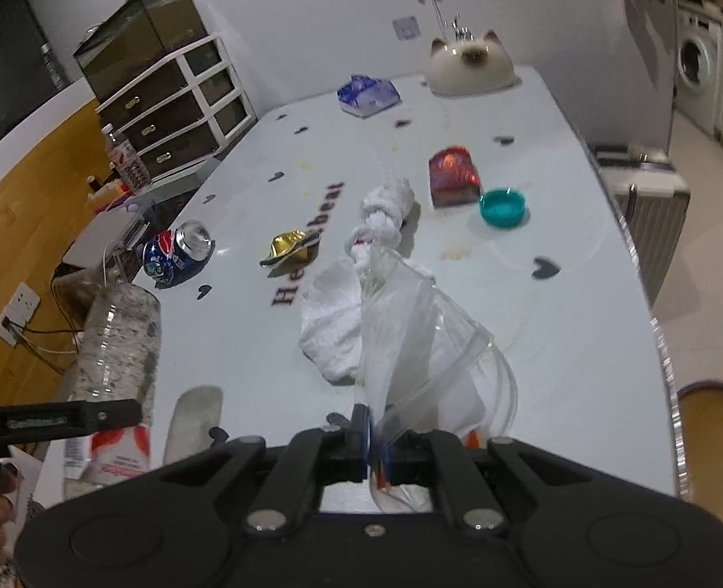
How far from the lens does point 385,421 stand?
0.11 meters

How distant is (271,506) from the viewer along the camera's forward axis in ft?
0.19

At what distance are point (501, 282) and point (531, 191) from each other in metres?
0.14

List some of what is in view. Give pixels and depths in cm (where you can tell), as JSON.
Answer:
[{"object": "red wrapper", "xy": [453, 176], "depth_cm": 39.5}, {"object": "clear bag", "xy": [419, 335]}, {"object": "gold wrapper", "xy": [291, 248], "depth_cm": 40.5}, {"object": "teal cap", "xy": [502, 207], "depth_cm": 36.2}]

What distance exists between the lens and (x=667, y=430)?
0.580 ft

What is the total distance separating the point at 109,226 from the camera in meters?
0.80

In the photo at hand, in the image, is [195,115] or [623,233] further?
[195,115]

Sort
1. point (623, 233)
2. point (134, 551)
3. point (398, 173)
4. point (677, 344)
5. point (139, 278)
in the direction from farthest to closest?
point (677, 344), point (139, 278), point (398, 173), point (623, 233), point (134, 551)

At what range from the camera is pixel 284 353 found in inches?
13.24

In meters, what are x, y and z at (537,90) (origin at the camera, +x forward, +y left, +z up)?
(0.568, -0.325, 0.394)

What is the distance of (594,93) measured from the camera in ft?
2.20

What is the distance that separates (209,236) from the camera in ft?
1.65

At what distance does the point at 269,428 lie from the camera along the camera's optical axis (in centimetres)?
28.7

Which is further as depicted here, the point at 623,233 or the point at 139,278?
the point at 139,278

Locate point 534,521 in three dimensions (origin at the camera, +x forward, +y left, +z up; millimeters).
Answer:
(48, -29, -38)

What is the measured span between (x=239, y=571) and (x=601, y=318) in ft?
0.99

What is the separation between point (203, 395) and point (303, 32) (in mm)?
860

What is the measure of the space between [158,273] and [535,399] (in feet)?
1.62
